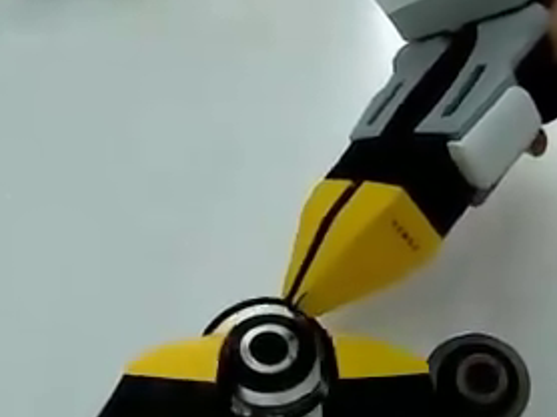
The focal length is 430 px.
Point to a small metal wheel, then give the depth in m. (275, 357), 0.129m
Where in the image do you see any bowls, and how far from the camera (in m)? No bowls in view
